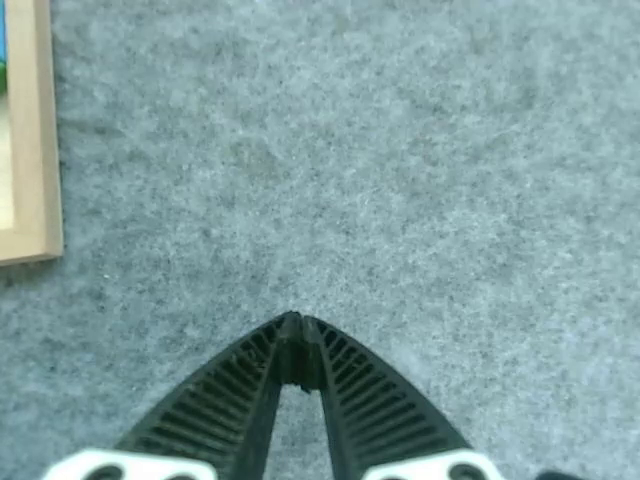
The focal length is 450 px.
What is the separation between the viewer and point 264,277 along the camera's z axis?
136 millimetres

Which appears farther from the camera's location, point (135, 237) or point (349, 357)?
point (135, 237)

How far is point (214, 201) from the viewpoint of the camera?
0.459 feet

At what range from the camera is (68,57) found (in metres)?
0.148

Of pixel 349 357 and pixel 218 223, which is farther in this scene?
pixel 218 223

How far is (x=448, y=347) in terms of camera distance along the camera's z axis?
13.4 centimetres

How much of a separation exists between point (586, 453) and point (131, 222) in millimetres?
150

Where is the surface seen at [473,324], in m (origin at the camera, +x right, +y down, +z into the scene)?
(0.042, 0.025, 0.135)

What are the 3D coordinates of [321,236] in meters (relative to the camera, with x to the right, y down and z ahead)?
(-0.003, -0.001, 0.139)

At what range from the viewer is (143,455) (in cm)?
7.7

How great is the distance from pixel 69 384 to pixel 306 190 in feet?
0.295

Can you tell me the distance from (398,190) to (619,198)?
68 mm

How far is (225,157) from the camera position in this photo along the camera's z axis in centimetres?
14.2

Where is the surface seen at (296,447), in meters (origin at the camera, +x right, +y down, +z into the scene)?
(-0.010, 0.059, 0.129)

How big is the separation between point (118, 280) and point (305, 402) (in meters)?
0.067

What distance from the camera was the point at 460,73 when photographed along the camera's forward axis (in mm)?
146

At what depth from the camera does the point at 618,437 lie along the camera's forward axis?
12.9 centimetres

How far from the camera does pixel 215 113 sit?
0.471 ft

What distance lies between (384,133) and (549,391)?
0.300 feet

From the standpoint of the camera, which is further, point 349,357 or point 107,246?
point 107,246

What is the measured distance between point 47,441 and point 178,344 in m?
0.045
